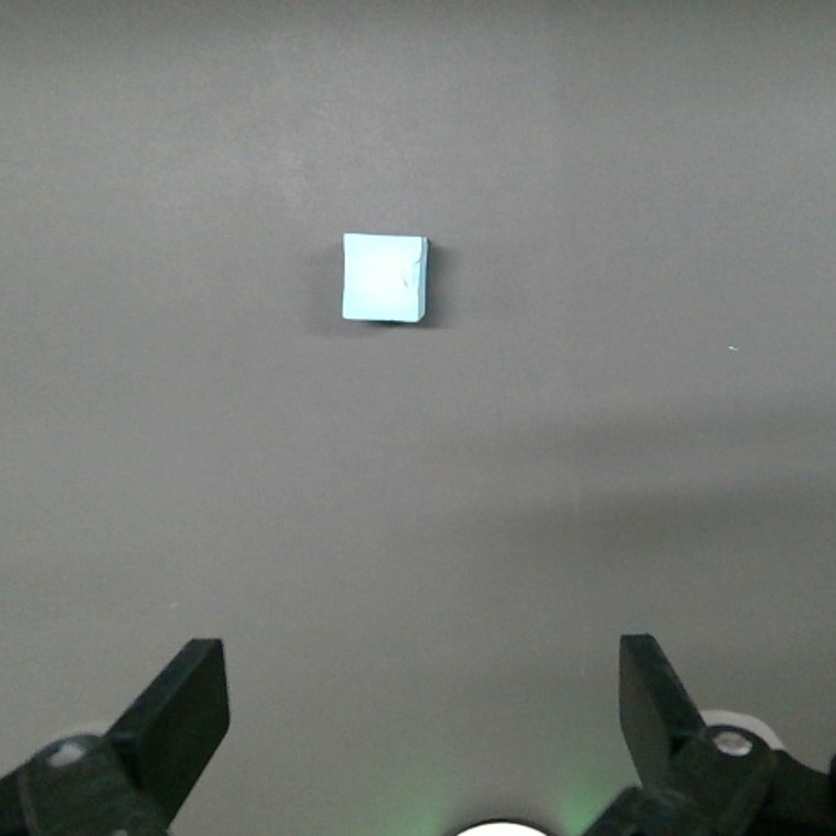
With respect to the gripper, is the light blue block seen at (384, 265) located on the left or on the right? Left
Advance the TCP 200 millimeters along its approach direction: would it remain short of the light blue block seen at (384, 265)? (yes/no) Yes
